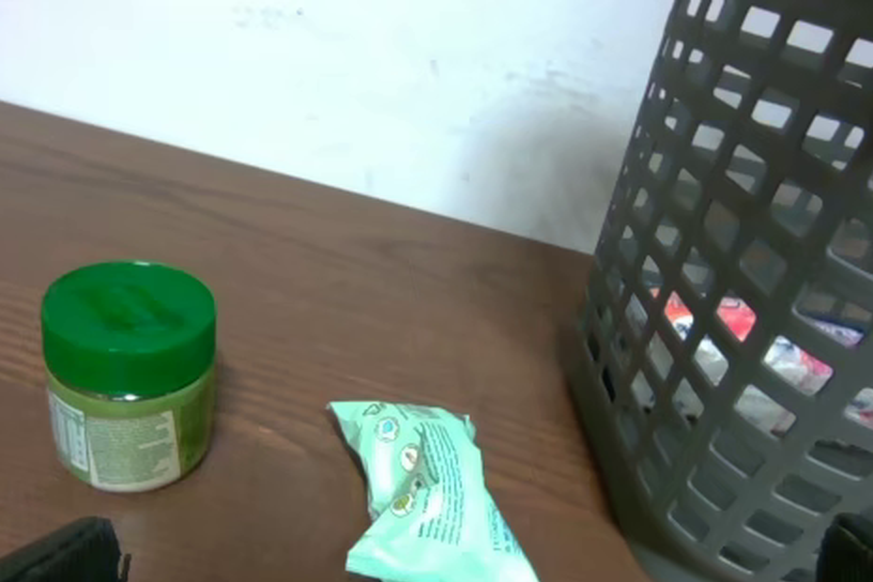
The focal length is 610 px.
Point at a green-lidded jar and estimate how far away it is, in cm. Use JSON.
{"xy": [128, 308], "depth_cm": 24.4}
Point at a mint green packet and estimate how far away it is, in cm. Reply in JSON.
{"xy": [436, 545], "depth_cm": 24.0}
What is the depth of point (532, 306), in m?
0.501
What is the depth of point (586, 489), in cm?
34.5
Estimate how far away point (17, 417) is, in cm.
28.8
